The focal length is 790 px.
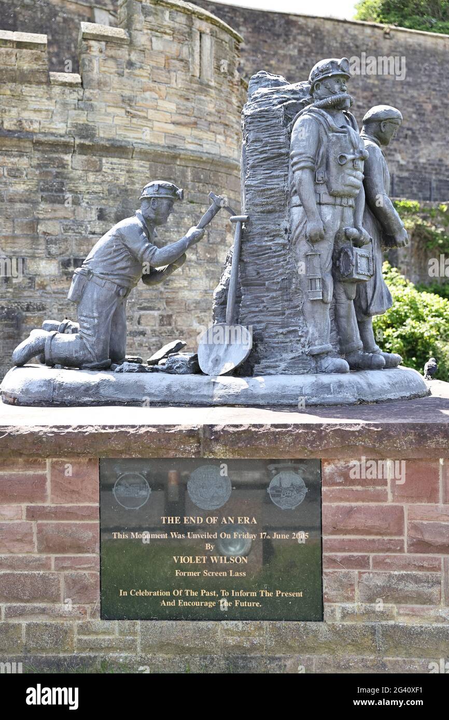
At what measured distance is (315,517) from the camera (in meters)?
3.89

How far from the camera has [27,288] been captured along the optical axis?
34.5 feet

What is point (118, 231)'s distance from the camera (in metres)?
5.21

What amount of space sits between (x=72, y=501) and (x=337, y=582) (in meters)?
1.37

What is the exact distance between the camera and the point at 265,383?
15.1ft

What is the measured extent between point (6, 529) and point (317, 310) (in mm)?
2287

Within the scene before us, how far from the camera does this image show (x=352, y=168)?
4949 mm

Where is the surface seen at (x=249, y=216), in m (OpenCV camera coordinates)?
(0.17, -0.97, 5.32)

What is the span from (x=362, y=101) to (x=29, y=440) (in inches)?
995

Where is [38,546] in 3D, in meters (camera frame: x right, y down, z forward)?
(-0.93, 0.93, 3.97)

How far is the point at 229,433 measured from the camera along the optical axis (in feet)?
12.6

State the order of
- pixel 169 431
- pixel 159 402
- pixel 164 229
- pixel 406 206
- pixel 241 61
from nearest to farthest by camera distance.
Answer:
pixel 169 431, pixel 159 402, pixel 164 229, pixel 406 206, pixel 241 61

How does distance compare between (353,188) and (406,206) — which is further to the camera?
(406,206)

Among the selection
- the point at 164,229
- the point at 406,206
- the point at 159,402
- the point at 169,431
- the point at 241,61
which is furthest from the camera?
the point at 241,61

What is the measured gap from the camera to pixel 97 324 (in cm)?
523

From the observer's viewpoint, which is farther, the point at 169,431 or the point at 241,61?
the point at 241,61

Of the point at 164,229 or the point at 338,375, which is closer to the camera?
the point at 338,375

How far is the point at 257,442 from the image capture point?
12.6ft

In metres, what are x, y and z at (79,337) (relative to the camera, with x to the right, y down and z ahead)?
(-0.96, -0.15, 5.26)

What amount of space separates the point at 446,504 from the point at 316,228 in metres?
1.90

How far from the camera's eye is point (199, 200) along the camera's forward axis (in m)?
11.8

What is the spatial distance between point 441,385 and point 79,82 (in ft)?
22.8

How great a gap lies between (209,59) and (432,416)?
9074 millimetres
